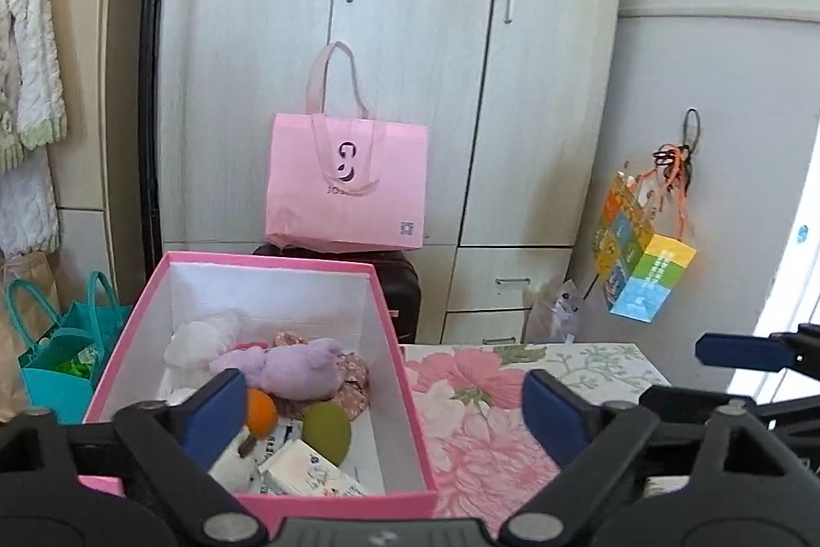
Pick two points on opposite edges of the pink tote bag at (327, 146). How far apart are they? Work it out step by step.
Physical size: about 31.3 cm
Edge pixels: (271, 143), (426, 152)
Size in pixels = sqrt((426 - 271)^2 + (152 - 143)^2) = 155 px
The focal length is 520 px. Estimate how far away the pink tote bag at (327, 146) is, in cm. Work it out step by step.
Distance = focal length * physical size / size in pixels = 520 * 31.3 / 155 = 105.0 cm
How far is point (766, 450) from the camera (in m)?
0.068
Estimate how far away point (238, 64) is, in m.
0.990
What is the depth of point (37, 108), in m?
0.878
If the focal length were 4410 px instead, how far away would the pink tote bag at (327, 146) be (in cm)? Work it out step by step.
Distance = focal length * physical size / size in pixels = 4410 * 31.3 / 155 = 890.5 cm
